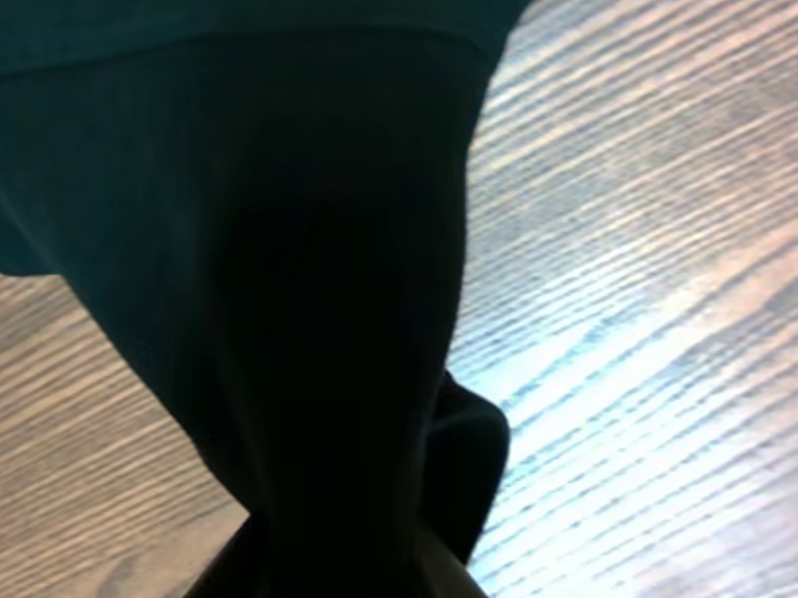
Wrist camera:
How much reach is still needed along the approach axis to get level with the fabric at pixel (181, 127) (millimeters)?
106mm.
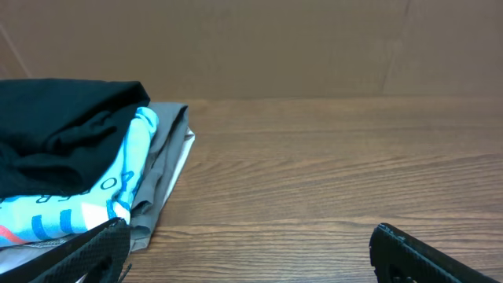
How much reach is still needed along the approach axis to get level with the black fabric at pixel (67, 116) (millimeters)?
183mm.
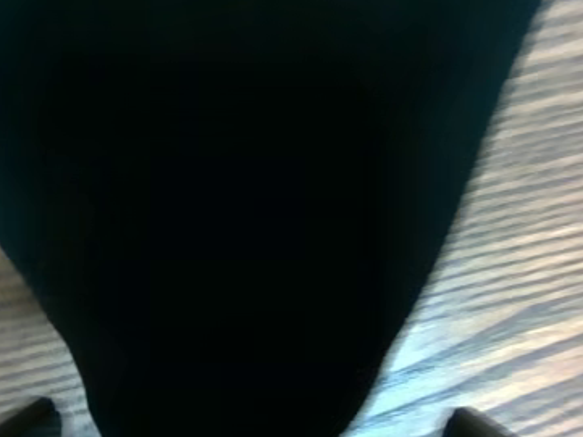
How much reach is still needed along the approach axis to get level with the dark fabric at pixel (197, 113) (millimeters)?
25mm.
